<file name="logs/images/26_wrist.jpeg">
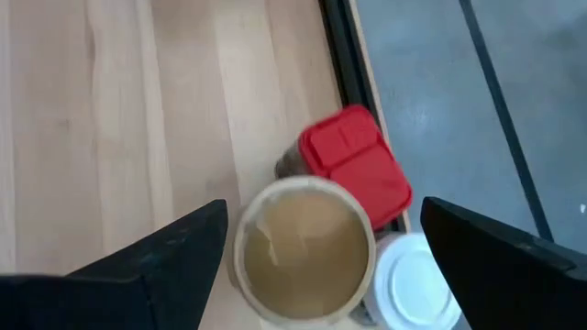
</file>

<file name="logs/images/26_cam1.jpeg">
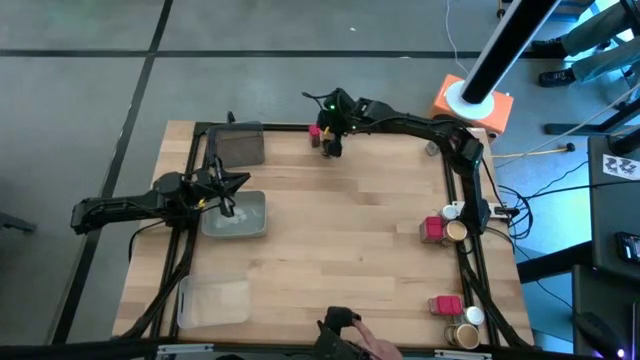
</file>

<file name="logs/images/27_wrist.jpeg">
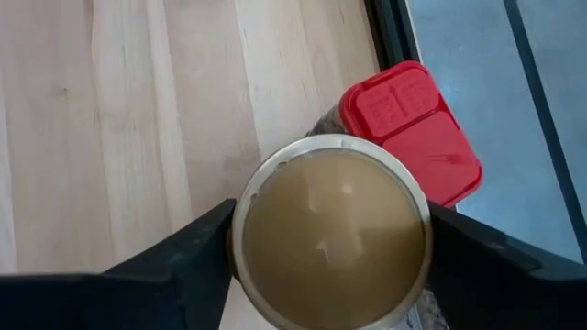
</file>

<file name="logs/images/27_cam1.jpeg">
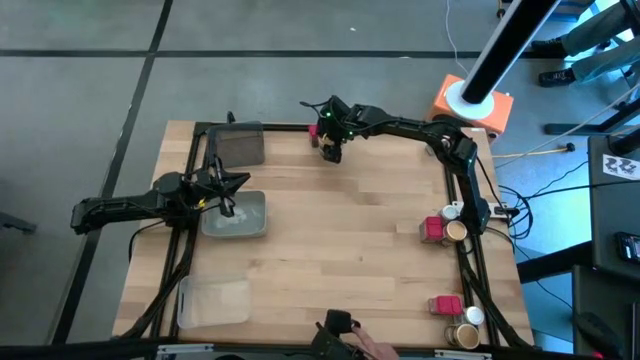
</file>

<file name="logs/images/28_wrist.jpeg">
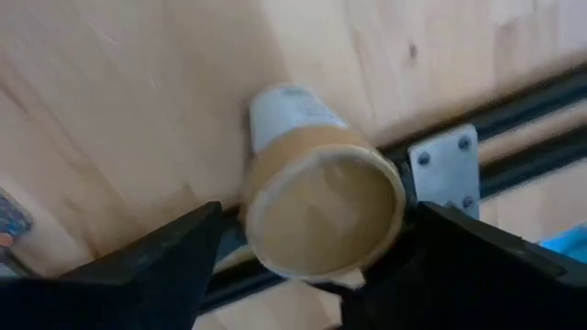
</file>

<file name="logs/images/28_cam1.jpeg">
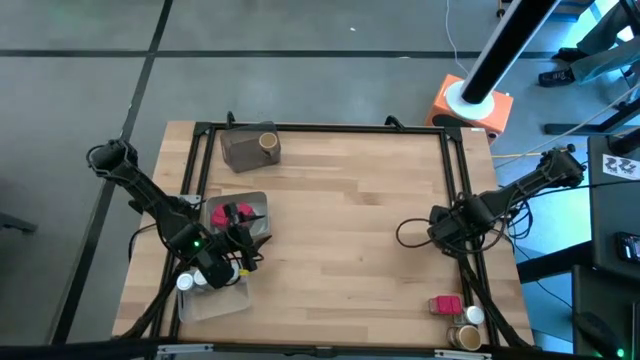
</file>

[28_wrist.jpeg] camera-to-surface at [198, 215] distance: 8.9cm
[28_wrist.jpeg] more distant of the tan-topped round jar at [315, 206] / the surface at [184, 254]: The tan-topped round jar at [315, 206]
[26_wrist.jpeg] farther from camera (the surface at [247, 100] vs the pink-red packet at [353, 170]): The surface at [247, 100]
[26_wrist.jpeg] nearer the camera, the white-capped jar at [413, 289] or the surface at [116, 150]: The white-capped jar at [413, 289]
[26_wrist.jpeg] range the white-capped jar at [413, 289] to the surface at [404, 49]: 150.5cm
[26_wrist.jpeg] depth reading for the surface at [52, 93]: 21.0cm
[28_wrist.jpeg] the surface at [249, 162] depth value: 21.2cm
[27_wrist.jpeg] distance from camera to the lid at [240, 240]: 8.2cm
